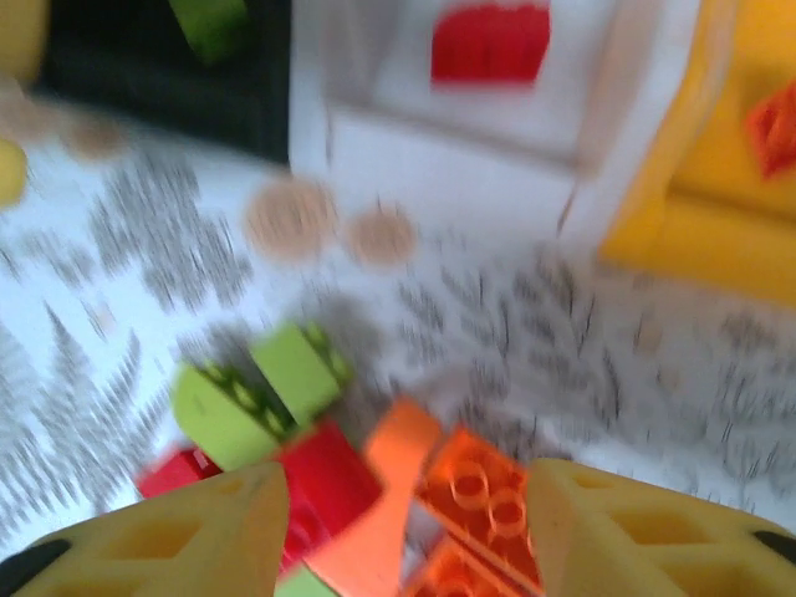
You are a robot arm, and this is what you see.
Measuring distance in pixels from the image's bottom edge, which of the green lego at column 307, row 373 or the orange lego at column 772, row 121 is closer?
Options: the orange lego | the green lego
the green lego
Sweeping upward from the bottom border of the picture, would the green lego at column 307, row 373 be reached after the orange lego at column 772, row 121?
Options: yes | no
no
Were the green lego at column 307, row 373 and the orange lego at column 772, row 121 swapped, would the camera then see the orange lego at column 772, row 121 to the right or left of the green lego at column 307, row 373?
Options: left | right
left
Which direction, as seen by the camera, would carry the green lego at column 307, row 373 away from the orange lego at column 772, row 121 rather than toward it: left or right?
Options: left | right
left
